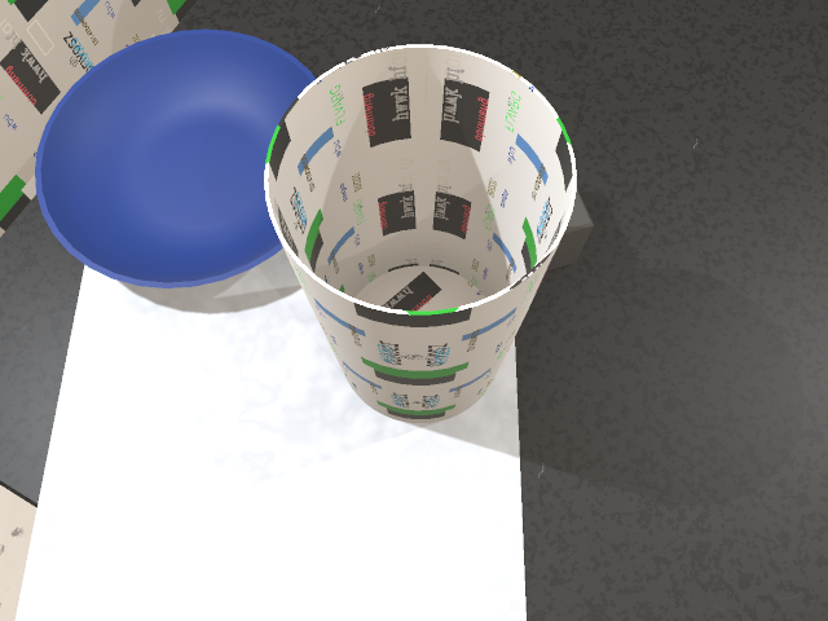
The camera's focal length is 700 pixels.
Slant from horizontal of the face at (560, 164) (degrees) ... 89
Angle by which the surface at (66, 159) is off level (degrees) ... 46
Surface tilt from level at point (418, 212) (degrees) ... 89
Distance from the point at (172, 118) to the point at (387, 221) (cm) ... 16.2
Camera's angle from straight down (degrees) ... 21
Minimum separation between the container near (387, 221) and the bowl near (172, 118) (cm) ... 3.3
